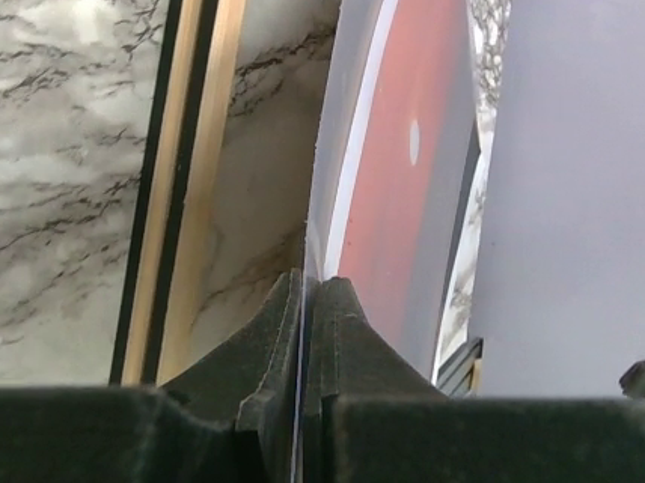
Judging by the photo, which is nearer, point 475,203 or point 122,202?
point 122,202

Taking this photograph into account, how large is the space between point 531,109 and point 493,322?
253 mm

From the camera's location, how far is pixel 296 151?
0.314 m

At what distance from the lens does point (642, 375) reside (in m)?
0.246

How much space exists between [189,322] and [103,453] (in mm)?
232

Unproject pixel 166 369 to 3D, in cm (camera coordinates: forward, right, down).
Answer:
(25.2, -6.5, 5.3)

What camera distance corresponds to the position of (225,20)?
0.726ft

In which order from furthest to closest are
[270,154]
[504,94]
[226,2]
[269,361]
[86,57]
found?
[504,94] → [270,154] → [226,2] → [86,57] → [269,361]

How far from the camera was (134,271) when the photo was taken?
238mm

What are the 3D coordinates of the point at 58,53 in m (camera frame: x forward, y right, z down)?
(0.190, -0.086, -0.061)

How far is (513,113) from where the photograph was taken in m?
0.619

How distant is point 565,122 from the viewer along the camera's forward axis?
1.944 ft

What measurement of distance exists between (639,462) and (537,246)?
650 mm

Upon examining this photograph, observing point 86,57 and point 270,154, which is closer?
point 86,57

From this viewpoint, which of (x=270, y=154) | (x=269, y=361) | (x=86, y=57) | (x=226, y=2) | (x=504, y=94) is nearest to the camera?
(x=269, y=361)

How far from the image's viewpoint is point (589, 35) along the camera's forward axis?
22.00 inches

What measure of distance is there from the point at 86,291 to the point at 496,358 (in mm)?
585

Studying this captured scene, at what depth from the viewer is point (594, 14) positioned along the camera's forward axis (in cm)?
55.1

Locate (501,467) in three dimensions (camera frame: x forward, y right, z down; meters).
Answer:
(0.032, 0.010, 0.012)

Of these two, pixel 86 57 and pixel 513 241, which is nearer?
pixel 86 57

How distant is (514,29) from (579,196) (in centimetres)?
18.7

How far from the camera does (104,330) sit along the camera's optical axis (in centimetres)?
23.3

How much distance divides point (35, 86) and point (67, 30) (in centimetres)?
2.1
